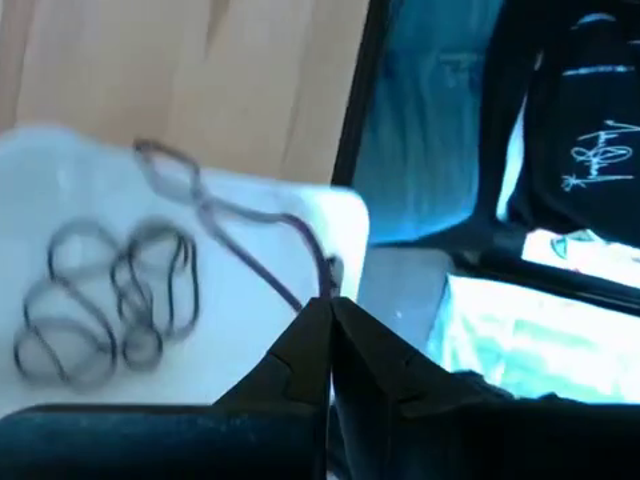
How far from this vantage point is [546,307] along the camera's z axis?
1633mm

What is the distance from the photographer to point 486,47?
483mm

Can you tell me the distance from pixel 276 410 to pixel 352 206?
0.732ft

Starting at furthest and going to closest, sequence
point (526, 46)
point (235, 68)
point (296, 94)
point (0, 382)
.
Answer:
1. point (526, 46)
2. point (296, 94)
3. point (235, 68)
4. point (0, 382)

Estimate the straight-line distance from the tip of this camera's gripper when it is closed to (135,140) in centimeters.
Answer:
19.3

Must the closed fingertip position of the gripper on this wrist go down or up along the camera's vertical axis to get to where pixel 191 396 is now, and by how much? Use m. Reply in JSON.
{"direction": "down", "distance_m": 0.085}

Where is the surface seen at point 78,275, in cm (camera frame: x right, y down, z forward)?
(-13.8, 2.0, 23.6)

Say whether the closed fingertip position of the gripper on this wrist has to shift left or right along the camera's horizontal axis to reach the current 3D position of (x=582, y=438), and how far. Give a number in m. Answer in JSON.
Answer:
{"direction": "right", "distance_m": 0.018}

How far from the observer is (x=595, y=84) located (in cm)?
44.3

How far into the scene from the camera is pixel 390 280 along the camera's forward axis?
165.6cm

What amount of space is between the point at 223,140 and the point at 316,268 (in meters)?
0.11

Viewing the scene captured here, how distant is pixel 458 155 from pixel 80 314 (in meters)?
0.44

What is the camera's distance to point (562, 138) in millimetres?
474

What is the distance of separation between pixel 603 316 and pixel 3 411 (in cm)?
172.2

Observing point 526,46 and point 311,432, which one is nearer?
point 311,432

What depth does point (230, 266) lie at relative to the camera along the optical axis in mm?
297

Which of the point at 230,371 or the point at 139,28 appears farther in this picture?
the point at 230,371

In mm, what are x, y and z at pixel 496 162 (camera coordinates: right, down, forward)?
(211, -94, 532)

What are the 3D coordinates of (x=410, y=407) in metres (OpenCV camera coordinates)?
(0.012, 0.022, 0.058)

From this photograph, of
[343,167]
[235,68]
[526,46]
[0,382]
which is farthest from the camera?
[526,46]

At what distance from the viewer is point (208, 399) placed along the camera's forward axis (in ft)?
0.95

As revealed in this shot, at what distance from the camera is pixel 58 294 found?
9.10 inches

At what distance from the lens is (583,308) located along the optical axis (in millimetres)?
1551

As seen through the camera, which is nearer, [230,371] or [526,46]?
[230,371]

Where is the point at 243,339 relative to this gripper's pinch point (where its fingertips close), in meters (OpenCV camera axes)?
(-0.059, 0.051, 0.197)

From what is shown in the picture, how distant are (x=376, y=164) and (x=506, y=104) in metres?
0.16

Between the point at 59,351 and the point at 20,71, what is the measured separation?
15.1 centimetres
